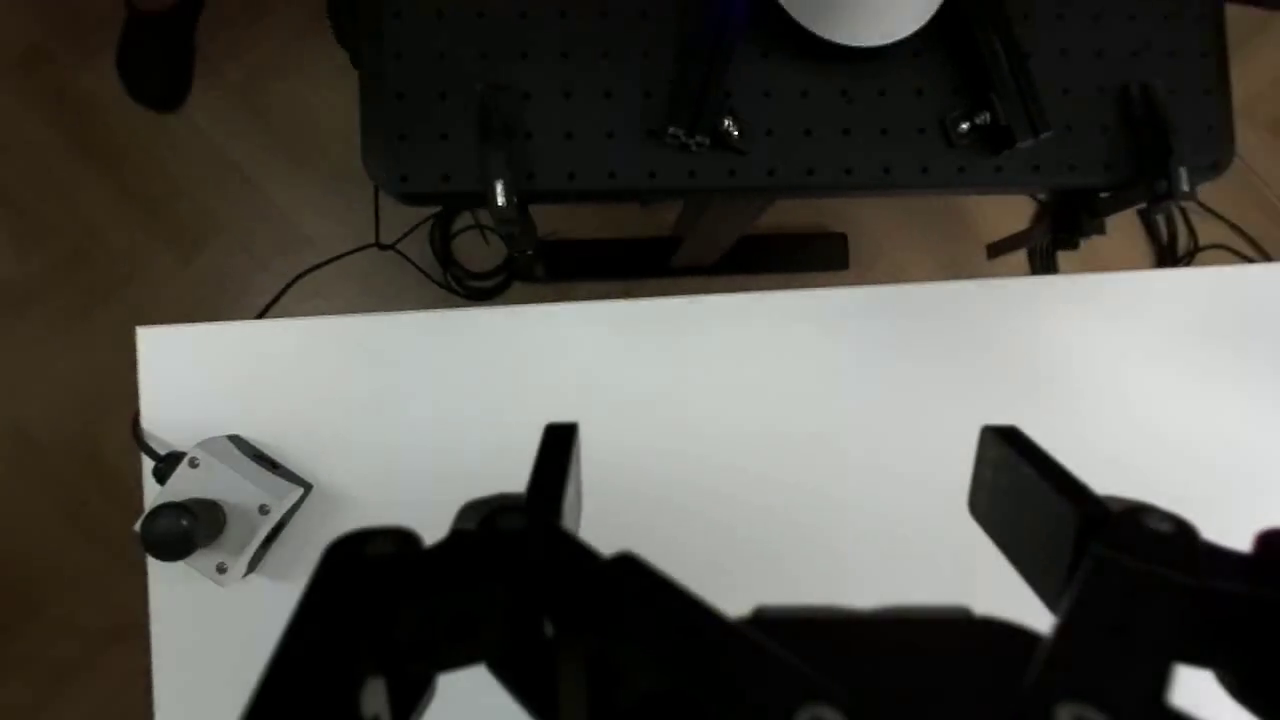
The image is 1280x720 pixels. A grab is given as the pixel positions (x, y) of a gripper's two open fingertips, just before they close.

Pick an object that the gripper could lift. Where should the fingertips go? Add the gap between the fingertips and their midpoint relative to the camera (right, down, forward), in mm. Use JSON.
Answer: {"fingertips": [[468, 158], [526, 154]], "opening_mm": 42, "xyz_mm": [-106, -150, 530]}

